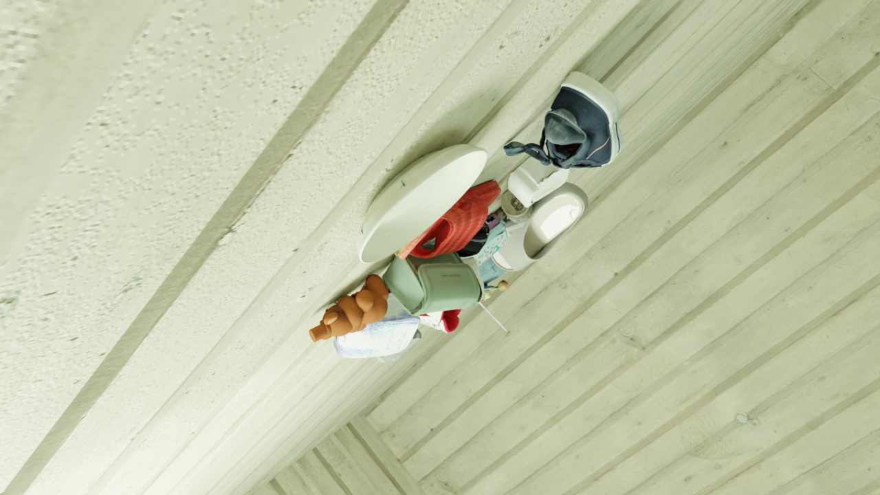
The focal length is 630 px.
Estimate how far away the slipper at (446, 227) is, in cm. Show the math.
Edges: (403, 258), (492, 180)
True span across the view: about 17.5 cm
Span in pixels = sqrt((492 - 403)^2 + (258 - 180)^2) = 118 px
Distance from the camera = focal length * true span / span in pixels = 630 * 17.5 / 118 = 93.4 cm
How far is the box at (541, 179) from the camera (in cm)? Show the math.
Edges: (524, 207), (568, 169)
True span across the view: about 10.1 cm
Span in pixels = sqrt((568 - 524)^2 + (207 - 169)^2) = 58 px
Distance from the camera = focal length * true span / span in pixels = 630 * 10.1 / 58 = 109.7 cm
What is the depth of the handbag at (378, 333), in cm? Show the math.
Edges: (341, 356), (404, 308)
True span across the view: about 13.3 cm
Span in pixels = sqrt((404 - 341)^2 + (356 - 308)^2) = 79 px
Distance from the camera = focal length * true span / span in pixels = 630 * 13.3 / 79 = 106.1 cm
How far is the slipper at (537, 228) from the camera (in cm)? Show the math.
Edges: (580, 188), (502, 267)
True span across the view: about 23.0 cm
Span in pixels = sqrt((580 - 502)^2 + (267 - 188)^2) = 111 px
Distance from the camera = focal length * true span / span in pixels = 630 * 23.0 / 111 = 130.5 cm
